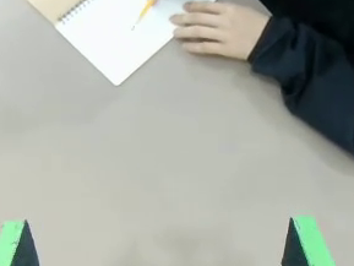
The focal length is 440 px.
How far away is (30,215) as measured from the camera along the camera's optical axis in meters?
0.557

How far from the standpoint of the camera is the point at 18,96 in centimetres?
61.1

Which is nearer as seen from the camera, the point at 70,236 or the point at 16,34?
the point at 70,236

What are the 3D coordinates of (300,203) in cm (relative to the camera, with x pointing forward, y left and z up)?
(55.2, -15.8, -9.0)

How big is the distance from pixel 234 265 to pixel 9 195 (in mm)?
308

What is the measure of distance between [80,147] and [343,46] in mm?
386

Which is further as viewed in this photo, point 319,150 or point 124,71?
point 124,71

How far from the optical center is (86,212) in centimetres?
55.7

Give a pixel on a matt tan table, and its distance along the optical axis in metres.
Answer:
(88, 187), 0.567 metres

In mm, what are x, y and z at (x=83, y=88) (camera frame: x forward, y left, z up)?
(612, 130, 61)

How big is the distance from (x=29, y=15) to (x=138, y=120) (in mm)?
253

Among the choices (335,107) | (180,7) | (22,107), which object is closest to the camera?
(335,107)

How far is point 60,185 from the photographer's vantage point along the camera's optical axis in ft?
1.867

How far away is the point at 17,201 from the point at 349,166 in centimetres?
44.5

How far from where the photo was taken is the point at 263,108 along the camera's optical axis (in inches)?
23.42

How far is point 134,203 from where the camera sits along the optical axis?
1.837ft

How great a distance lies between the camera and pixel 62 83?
616 mm

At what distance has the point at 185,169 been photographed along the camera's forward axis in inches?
22.51
